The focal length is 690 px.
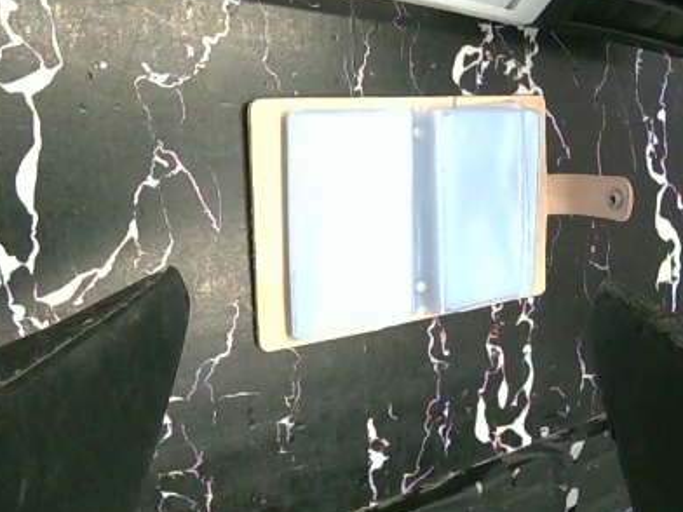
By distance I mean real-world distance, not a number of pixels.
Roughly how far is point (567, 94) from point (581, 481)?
0.747 feet

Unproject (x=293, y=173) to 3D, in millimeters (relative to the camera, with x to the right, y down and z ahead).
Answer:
(-19, -34, 281)

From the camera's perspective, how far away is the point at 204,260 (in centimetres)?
27.5

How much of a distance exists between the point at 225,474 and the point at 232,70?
165 mm

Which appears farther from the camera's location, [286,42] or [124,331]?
[286,42]

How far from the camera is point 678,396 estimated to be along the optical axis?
0.10 meters

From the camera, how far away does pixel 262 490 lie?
0.30m

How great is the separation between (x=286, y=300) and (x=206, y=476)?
78 mm

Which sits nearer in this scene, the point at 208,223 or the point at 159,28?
the point at 159,28

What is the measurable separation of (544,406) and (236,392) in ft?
0.59

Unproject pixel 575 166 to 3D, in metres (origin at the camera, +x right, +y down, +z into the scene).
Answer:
(0.127, -0.049, 0.361)

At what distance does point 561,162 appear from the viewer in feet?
1.17

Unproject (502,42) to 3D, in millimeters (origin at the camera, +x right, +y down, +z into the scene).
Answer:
(79, -105, 324)

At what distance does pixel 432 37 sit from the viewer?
305 mm

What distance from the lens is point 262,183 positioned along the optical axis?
27.7cm

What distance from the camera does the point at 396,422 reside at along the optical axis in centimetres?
33.2

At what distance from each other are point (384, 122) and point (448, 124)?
33mm

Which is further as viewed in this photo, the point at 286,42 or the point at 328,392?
the point at 328,392

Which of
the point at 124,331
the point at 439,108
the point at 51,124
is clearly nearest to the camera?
the point at 124,331

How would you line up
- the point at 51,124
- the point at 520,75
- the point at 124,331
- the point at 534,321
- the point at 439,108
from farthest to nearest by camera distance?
the point at 534,321
the point at 520,75
the point at 439,108
the point at 51,124
the point at 124,331

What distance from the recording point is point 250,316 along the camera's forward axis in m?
0.29

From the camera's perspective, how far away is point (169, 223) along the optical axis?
26.6cm

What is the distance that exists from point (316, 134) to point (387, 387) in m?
0.12
